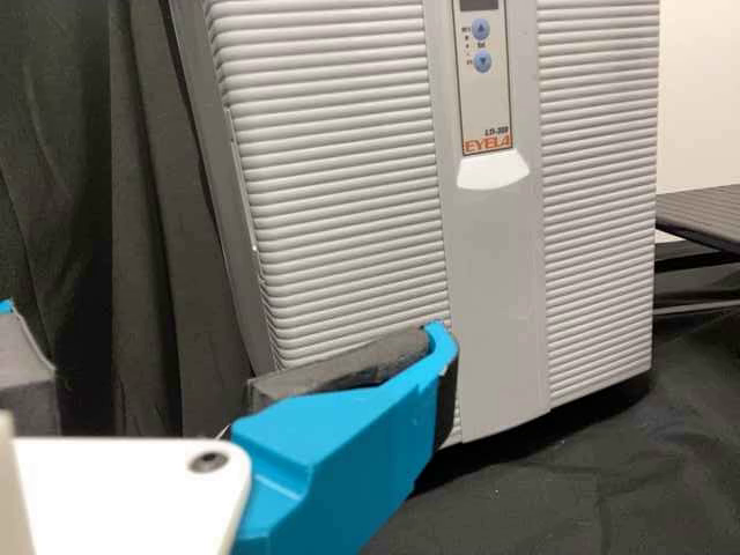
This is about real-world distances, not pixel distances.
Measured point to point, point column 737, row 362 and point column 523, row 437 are 22 centimetres apart.
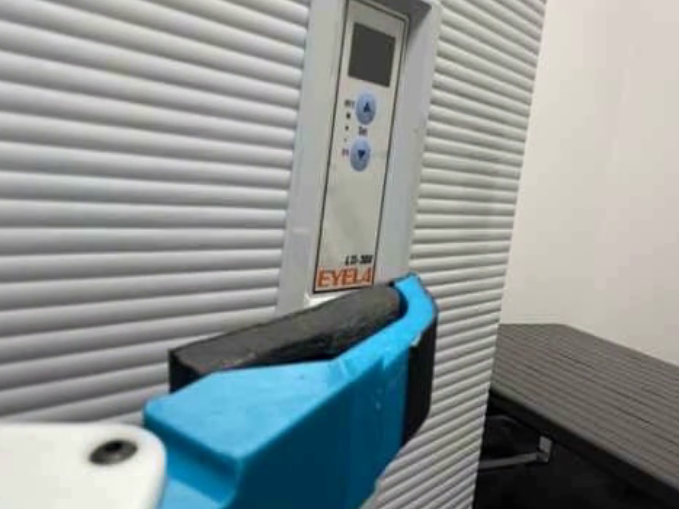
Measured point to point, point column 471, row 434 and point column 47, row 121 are 31 centimetres apart.
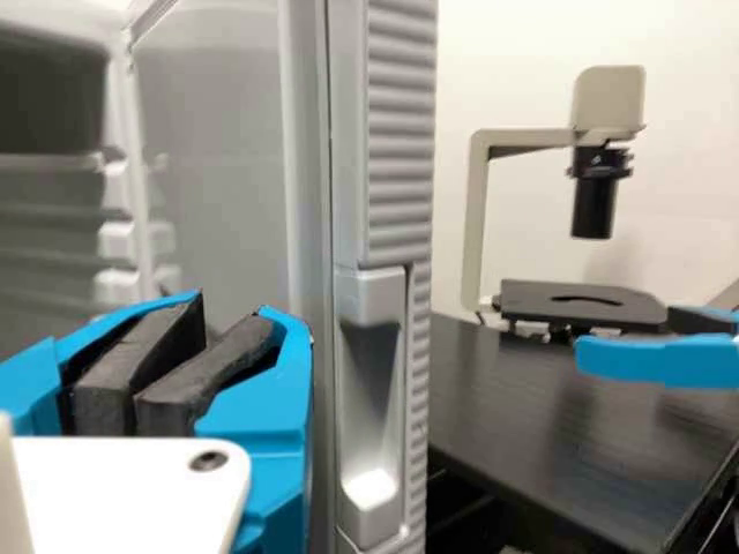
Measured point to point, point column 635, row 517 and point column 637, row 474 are 5 centimetres apart.
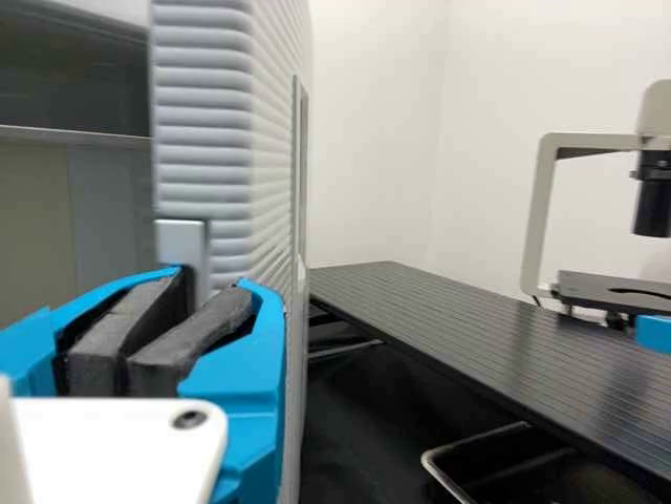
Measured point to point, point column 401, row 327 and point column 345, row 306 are 8 centimetres apart.
